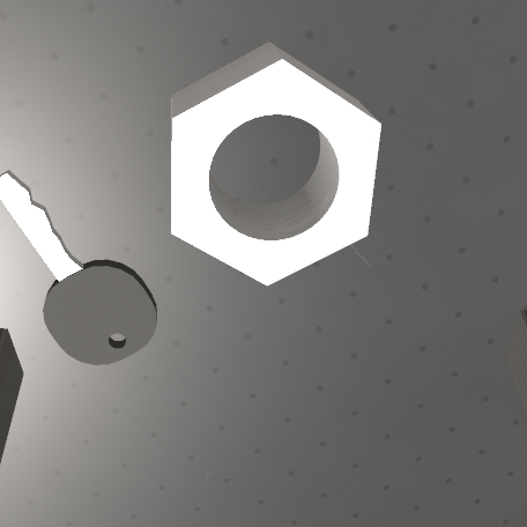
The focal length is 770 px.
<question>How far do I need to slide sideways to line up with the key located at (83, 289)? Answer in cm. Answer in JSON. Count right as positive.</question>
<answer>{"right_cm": -3.8}</answer>
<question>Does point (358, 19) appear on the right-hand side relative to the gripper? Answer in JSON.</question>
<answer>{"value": true}</answer>
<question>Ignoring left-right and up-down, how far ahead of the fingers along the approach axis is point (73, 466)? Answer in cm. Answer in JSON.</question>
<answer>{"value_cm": 3.0}</answer>
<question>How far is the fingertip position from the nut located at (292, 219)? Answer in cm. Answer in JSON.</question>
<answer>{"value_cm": 4.5}</answer>
